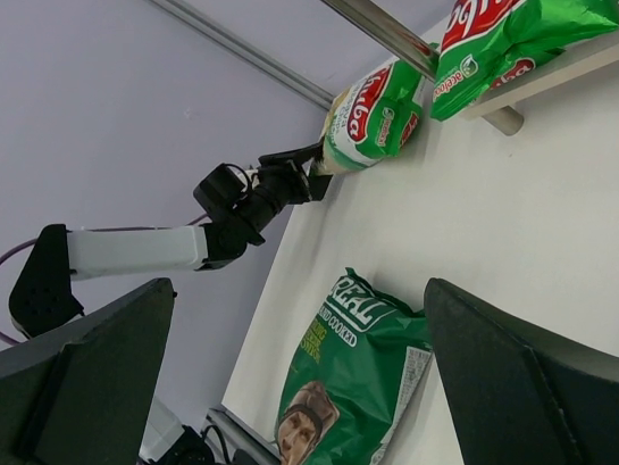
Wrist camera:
[request] the spot at pixel [100, 141] further from lens than the spot at pixel [431, 69]
[reply] Yes
[request] Between the spot at pixel [417, 264] and the spot at pixel [115, 225], which is further from where the shot was taken?
[reply] The spot at pixel [115, 225]
[request] how far away is the spot at pixel [218, 366] from the camera in this shot
[reply] Approximately 89.5 cm
[request] what depth is the spot at pixel [145, 82] at
[reply] Approximately 87.8 cm
[request] Quick one: depth of the spot at pixel [85, 65]?
[reply] Approximately 82.8 cm
